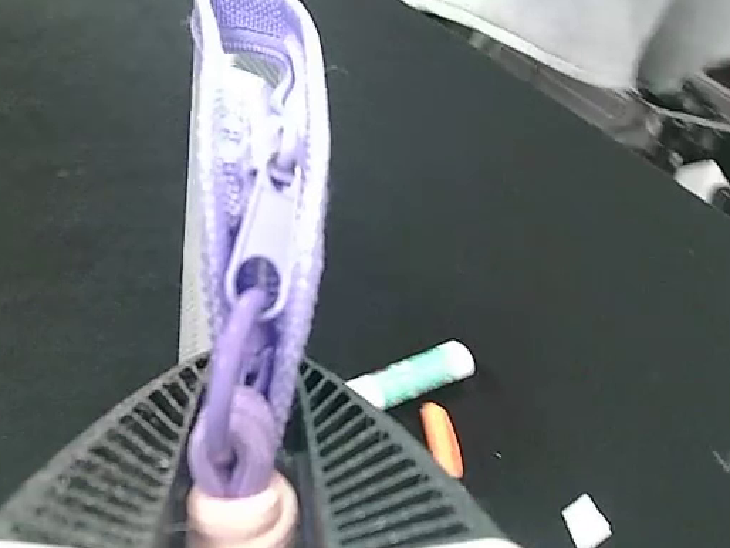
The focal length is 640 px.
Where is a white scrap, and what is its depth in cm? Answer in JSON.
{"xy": [583, 523], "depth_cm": 35.9}
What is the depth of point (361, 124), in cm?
44.9
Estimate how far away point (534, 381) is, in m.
0.389
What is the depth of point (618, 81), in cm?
61.8
